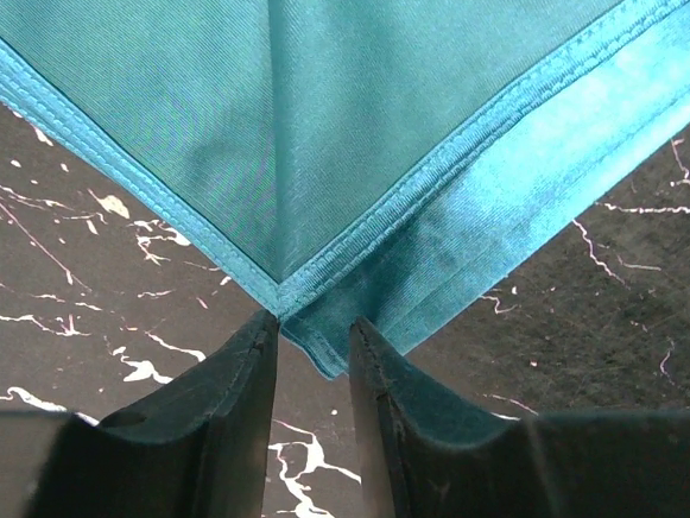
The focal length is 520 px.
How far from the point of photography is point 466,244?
0.14 meters

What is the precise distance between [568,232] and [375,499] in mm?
101

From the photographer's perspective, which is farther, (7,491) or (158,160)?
(158,160)

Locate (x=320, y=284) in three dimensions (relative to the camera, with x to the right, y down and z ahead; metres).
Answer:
(-0.007, 0.007, 0.149)

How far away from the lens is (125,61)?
0.13m

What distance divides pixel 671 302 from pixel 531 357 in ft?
0.14

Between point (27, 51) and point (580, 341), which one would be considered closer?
point (27, 51)

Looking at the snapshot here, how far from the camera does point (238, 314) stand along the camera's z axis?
0.17m

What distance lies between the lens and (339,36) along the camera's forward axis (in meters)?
0.12

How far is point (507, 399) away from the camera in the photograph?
0.18 metres

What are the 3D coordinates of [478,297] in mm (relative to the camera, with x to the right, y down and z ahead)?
(41, 12, 162)

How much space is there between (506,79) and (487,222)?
0.04 m

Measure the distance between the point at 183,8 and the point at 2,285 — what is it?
0.360 ft

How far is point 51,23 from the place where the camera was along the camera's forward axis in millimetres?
125

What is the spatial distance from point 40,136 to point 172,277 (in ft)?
0.18

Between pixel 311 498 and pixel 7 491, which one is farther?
pixel 311 498

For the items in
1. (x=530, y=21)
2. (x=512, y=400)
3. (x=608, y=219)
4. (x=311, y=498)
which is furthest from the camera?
(x=311, y=498)

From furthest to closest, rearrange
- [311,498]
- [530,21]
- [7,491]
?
[311,498] > [530,21] > [7,491]

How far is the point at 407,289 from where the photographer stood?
0.15 meters

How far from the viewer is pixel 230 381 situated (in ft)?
0.30

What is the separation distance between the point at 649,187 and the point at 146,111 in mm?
139

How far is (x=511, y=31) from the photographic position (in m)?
0.12

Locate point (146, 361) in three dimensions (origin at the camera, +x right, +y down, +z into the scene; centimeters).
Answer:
(-7.0, 3.6, 17.6)
